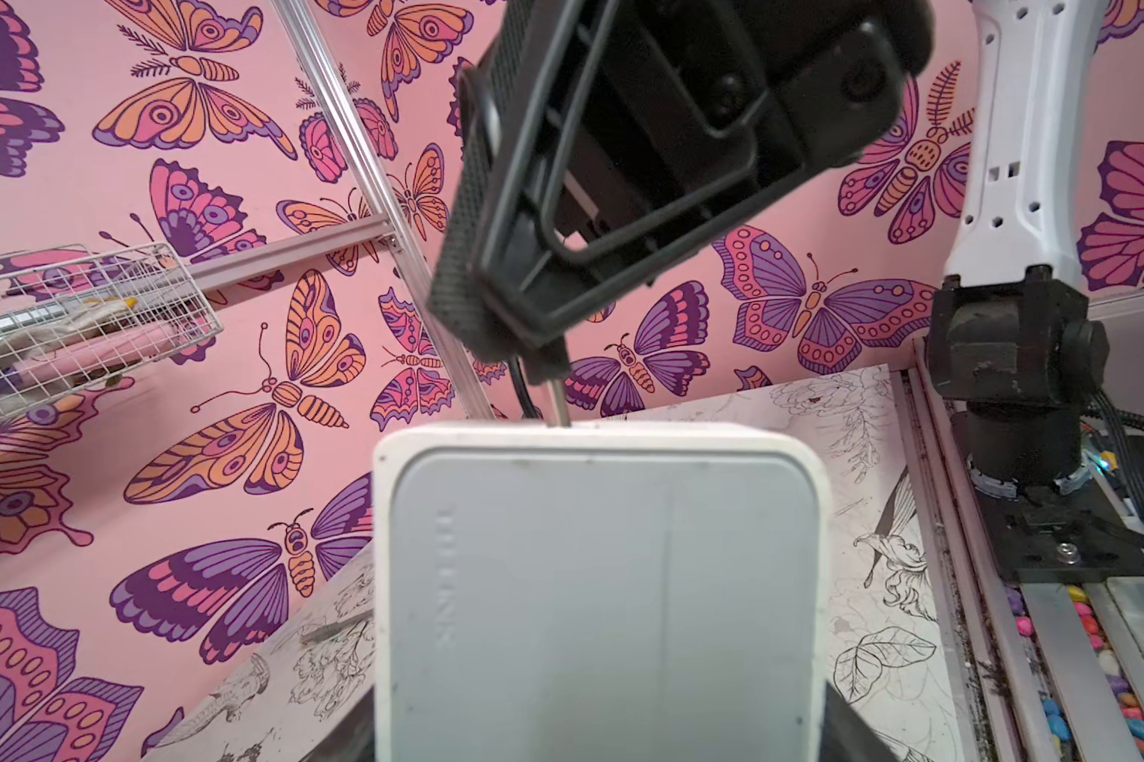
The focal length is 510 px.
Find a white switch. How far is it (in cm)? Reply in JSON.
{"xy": [600, 640], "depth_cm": 7.6}
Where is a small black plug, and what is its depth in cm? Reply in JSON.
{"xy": [557, 384], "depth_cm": 8.8}
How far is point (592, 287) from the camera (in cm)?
8.7
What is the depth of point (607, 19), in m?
0.087
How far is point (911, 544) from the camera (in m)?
0.379
